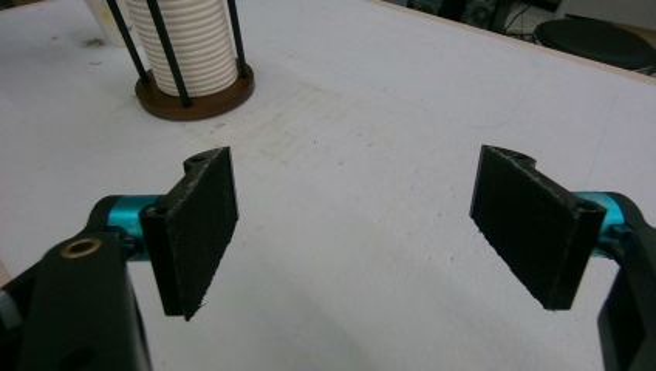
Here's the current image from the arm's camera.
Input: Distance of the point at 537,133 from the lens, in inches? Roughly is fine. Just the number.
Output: 11
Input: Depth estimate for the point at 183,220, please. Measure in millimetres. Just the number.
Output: 76
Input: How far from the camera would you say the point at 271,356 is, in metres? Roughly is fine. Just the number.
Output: 0.16
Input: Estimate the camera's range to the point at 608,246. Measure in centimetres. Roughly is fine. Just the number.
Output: 8
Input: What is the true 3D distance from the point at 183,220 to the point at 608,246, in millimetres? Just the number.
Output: 98
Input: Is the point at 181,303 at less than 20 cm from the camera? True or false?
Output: true
